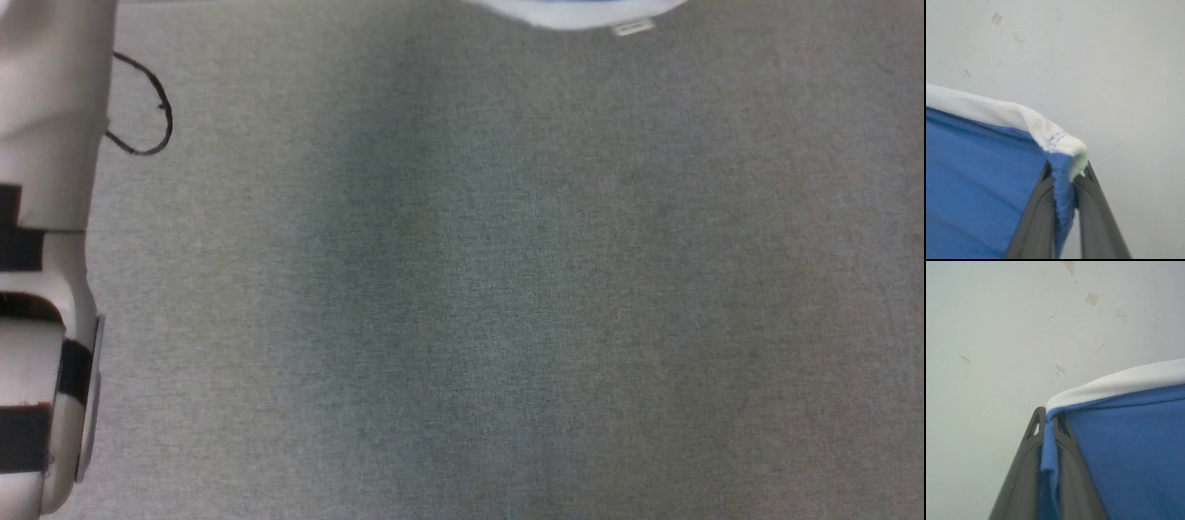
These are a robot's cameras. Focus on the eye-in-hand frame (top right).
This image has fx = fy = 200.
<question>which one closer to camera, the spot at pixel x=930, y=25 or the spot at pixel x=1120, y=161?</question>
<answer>The spot at pixel x=1120, y=161</answer>
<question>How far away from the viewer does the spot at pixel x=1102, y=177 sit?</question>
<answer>About 26.2 cm</answer>
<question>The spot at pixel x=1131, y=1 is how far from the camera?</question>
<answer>About 21.8 cm</answer>
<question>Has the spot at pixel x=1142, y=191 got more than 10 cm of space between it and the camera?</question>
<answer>Yes</answer>
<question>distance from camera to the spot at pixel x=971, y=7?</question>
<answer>About 31.2 cm</answer>
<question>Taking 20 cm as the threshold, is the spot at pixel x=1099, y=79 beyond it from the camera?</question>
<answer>Yes</answer>
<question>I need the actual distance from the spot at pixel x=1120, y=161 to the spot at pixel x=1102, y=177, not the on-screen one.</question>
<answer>About 3.4 cm</answer>
